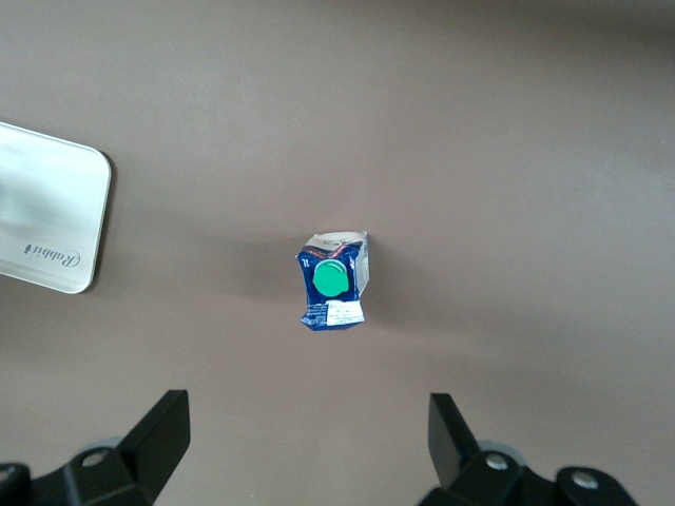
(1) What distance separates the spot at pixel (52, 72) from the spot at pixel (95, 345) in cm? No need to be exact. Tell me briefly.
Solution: About 41 cm apart.
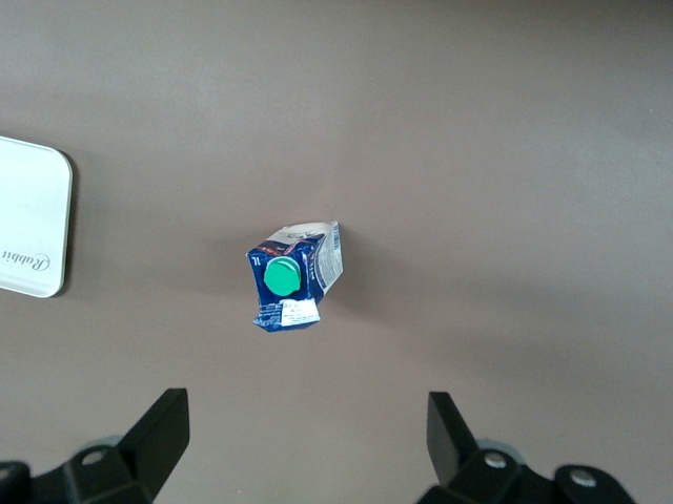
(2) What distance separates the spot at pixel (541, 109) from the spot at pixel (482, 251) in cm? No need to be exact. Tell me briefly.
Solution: About 19 cm apart.
